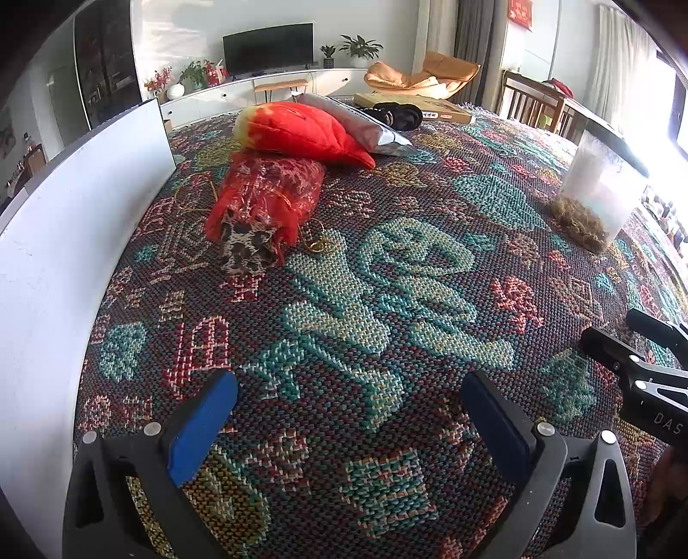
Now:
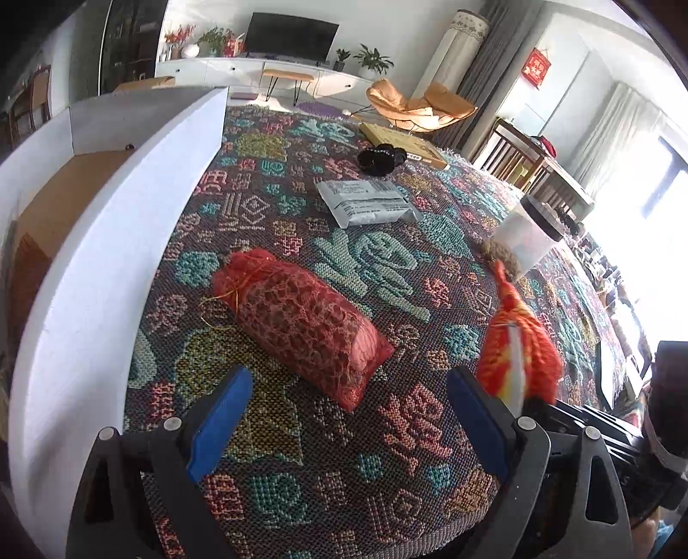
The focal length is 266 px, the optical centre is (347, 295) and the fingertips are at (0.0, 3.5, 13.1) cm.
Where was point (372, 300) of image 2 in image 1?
[401, 355]
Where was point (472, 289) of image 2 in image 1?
[563, 278]
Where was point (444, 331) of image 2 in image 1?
[540, 375]
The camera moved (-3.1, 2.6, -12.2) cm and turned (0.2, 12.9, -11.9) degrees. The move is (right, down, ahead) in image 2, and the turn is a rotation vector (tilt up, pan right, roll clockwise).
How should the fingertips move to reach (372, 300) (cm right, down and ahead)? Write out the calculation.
Match in image 1: (401, 355)
Lens distortion: small
Corrected for the turn = (401, 355) rotated by (-0.2, -12.9, 11.9) degrees = (327, 359)
Parallax in y = 359 - 300 = 59 px
Pixels from centre = 359 - 295 = 64 px
Depth = (focal length * move down - pixels from centre * move ahead) / parallax = (266 * 2.6 - 64 * (-12.2)) / 59 = (691.6 - (-780.8)) / 59 = 1472.4 / 59 = 25.0 cm
Right of the camera = (x - centre x) * depth / focal length = (372 - 347) * 25.0 / 266 = 2.3 cm
Down from the camera = (y - centre y) * depth / focal length = (300 - 295) * 25.0 / 266 = 0.5 cm
Offset = (right, down, depth) - fingertips = (2.3, 0.5, 25.0) - (0.0, 3.5, 13.1) = (2.3, -3.0, 11.9) cm
Between the fingers? no
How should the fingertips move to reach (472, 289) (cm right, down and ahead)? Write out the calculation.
Match in image 1: (563, 278)
Lens distortion: too large to triangulate
Depth: about 30.8 cm
Right of the camera: about 15.7 cm
Down from the camera: about -0.8 cm
Offset = (right, down, depth) - fingertips = (15.7, -0.8, 30.8) - (0.0, 3.5, 13.1) = (15.7, -4.3, 17.7) cm
Between the fingers? no
